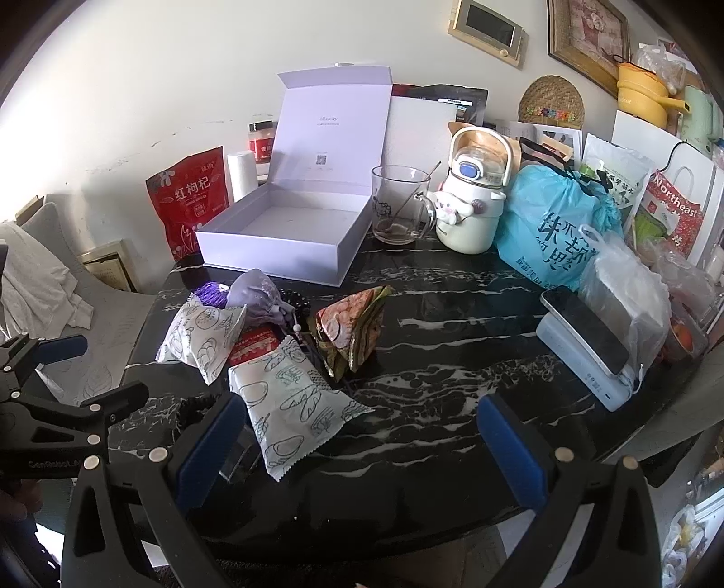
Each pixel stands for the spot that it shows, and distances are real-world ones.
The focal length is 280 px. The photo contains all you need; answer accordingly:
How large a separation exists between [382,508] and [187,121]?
0.878 meters

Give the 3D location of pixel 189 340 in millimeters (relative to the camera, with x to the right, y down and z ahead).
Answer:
(-154, 25, 217)

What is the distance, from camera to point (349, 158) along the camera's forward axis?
45.7cm

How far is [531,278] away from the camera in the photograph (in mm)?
369

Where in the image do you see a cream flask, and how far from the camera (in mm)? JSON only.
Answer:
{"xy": [473, 204], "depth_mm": 338}

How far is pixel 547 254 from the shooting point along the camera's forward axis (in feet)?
1.037

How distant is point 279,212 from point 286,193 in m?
0.044

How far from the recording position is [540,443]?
6.7 cm

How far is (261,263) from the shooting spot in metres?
0.354

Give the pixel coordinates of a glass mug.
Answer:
[401, 206]

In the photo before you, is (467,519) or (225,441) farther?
(467,519)

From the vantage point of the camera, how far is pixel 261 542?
5.64 inches

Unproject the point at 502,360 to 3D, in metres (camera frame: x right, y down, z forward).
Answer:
(0.155, 0.051, 0.271)

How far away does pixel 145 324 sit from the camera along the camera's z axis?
0.293 metres

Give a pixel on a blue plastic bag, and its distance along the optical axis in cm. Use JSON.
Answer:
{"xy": [557, 231], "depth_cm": 28.9}

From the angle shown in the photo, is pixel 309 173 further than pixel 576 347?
Yes

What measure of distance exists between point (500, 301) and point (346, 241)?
21.9 centimetres

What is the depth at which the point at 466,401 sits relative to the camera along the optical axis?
238 mm

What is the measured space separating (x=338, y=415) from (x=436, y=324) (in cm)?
16.8

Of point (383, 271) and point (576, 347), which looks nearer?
point (576, 347)
